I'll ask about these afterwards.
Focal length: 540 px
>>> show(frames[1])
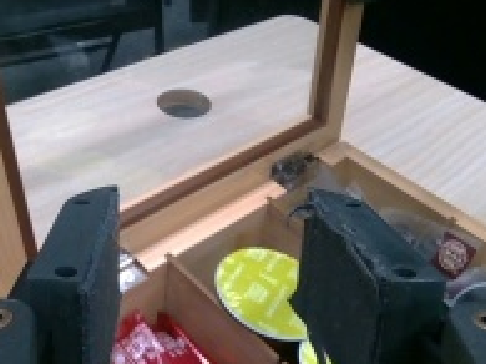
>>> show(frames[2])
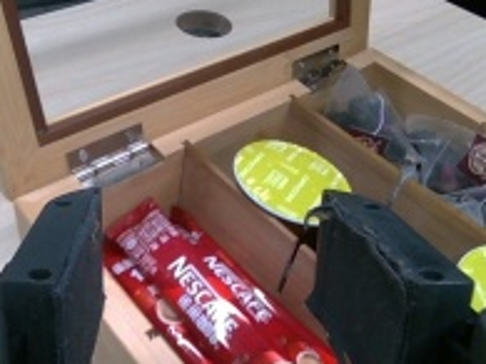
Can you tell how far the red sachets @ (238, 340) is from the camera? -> Approximately 19.3 cm
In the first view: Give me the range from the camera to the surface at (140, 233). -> Approximately 24.9 cm
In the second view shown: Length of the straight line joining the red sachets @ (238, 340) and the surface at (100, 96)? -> Approximately 11.4 cm
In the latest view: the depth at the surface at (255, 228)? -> Approximately 22.6 cm
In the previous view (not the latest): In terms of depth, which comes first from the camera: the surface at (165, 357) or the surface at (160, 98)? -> The surface at (165, 357)
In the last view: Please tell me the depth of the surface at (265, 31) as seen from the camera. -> Approximately 28.5 cm
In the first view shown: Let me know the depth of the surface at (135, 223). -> Approximately 24.6 cm
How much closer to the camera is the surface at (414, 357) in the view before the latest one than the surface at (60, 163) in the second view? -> 13.7 cm
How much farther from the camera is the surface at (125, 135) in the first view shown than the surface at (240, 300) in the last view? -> 4.1 cm
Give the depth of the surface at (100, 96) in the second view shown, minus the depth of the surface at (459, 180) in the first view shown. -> -23.7 cm
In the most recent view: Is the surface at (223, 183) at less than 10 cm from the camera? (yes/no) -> No
